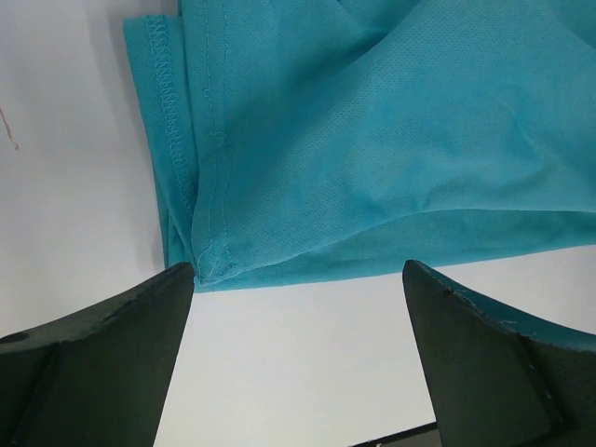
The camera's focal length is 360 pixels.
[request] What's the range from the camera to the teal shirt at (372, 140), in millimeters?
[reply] About 195 mm.
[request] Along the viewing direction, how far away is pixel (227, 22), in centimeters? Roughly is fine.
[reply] About 16 cm.
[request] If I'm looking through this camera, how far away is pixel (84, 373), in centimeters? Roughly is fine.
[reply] About 8 cm.
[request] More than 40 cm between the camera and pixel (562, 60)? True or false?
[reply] False.
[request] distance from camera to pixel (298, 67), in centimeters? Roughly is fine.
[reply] About 18 cm.
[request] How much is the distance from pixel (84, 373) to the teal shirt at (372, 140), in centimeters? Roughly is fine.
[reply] About 17 cm.
